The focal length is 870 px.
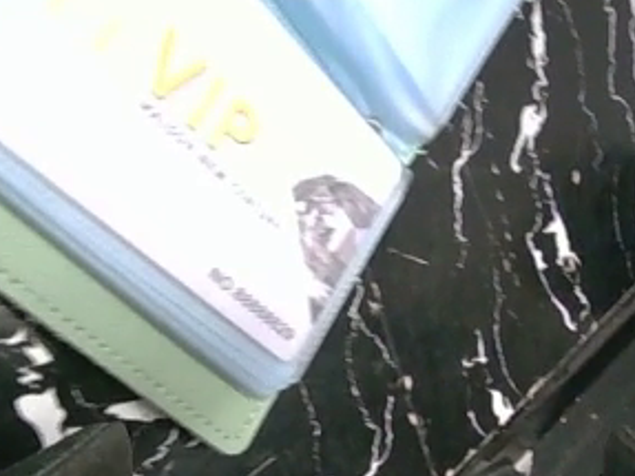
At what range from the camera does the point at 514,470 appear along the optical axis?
0.270m

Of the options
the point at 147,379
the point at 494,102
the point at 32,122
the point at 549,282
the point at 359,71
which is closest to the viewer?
the point at 32,122

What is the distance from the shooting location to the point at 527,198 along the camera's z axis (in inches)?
10.20

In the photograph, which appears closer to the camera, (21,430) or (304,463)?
(21,430)

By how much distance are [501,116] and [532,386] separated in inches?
3.34

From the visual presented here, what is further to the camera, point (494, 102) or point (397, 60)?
point (494, 102)

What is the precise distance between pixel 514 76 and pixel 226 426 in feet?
0.431

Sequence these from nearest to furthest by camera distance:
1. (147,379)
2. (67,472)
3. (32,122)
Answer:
(67,472)
(32,122)
(147,379)

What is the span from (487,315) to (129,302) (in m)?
0.121

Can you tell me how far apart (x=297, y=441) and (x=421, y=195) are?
7.1 cm

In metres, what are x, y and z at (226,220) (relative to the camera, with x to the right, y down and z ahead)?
(-0.018, -0.003, 0.174)

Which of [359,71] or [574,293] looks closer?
[359,71]

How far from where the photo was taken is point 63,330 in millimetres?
161

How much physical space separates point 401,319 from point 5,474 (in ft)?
0.423

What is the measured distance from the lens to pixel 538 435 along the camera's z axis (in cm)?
28.1

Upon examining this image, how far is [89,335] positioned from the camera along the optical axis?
0.537ft

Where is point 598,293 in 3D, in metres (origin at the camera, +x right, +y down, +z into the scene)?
(0.096, 0.019, 0.290)

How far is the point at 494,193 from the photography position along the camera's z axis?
0.248m

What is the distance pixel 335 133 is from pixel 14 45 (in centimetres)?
6.8

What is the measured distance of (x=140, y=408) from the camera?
0.177 meters

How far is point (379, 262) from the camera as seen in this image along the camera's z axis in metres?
0.220

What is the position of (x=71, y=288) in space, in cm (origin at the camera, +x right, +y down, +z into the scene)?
(-4.4, 1.0, 16.0)

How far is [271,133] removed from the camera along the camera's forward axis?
7.06 inches
